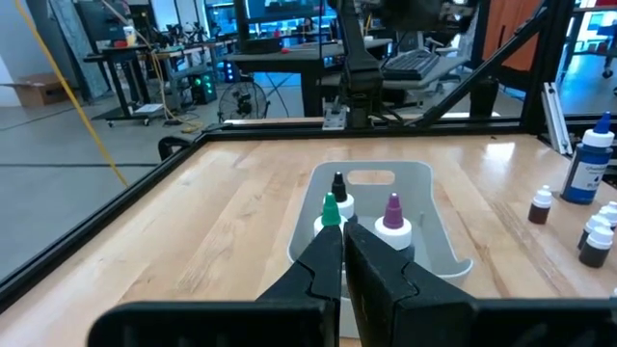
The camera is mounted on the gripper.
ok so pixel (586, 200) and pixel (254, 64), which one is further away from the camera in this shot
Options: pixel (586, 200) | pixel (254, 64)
pixel (254, 64)
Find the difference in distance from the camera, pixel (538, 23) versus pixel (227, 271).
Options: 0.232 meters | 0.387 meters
0.232 meters
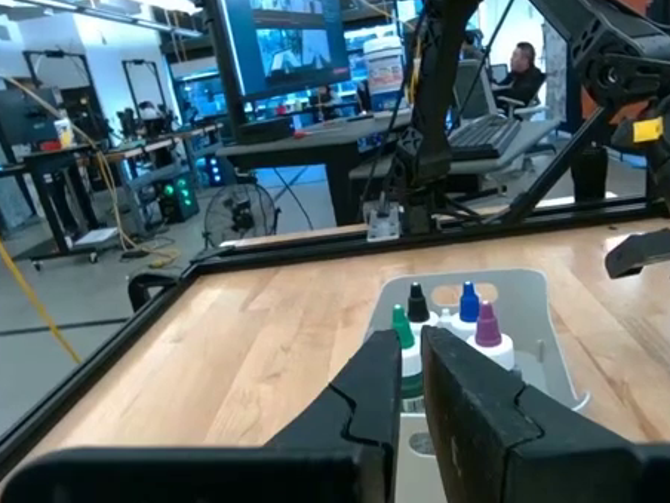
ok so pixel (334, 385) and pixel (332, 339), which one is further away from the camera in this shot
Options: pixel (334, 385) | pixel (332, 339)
pixel (332, 339)
